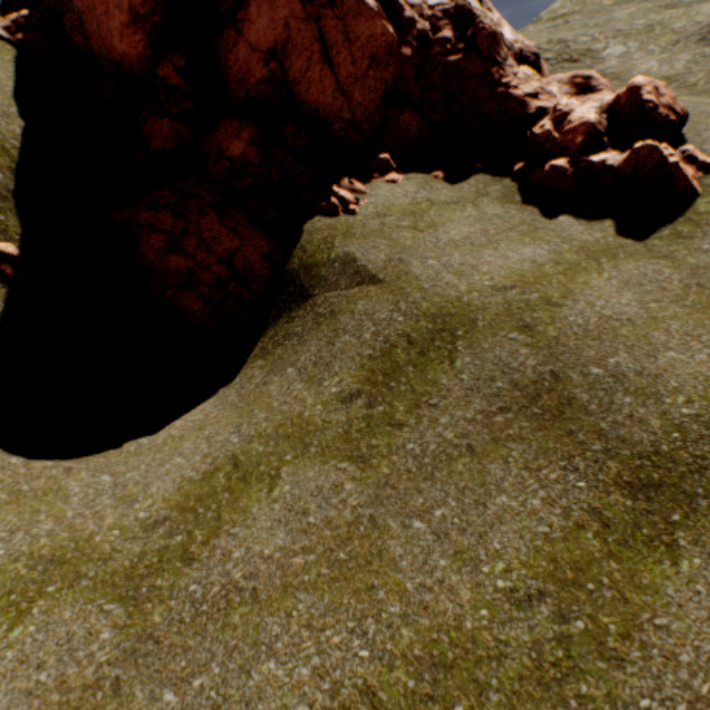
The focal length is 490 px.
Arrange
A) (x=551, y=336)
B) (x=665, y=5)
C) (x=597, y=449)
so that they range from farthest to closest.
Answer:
(x=665, y=5) > (x=551, y=336) > (x=597, y=449)

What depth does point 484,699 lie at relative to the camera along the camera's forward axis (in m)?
4.47

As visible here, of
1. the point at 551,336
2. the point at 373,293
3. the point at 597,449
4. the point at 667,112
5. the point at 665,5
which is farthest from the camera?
the point at 665,5

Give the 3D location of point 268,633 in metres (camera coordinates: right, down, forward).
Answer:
(-0.88, 2.81, 4.96)

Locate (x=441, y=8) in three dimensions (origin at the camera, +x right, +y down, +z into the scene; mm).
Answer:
(2071, -8328, 11996)

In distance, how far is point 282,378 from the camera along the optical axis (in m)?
7.71

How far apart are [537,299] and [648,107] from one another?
199 inches

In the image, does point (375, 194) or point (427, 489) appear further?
point (375, 194)

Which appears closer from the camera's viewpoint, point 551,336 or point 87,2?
point 551,336

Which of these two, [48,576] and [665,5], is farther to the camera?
[665,5]

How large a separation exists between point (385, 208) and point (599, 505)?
6.83 metres

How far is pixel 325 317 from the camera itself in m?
8.18

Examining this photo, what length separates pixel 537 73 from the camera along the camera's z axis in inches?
494

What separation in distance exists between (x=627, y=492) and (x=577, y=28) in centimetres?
4558

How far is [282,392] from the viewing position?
7413 millimetres

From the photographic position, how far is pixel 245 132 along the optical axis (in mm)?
10118

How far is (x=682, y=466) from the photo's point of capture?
558 centimetres

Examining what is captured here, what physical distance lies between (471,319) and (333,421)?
2529 millimetres

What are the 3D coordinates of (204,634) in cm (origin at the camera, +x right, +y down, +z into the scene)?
(-155, 289, 506)

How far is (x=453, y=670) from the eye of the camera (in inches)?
183

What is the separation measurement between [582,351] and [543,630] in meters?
3.46

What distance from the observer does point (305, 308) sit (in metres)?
8.68

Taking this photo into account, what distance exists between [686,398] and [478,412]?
2.41 meters
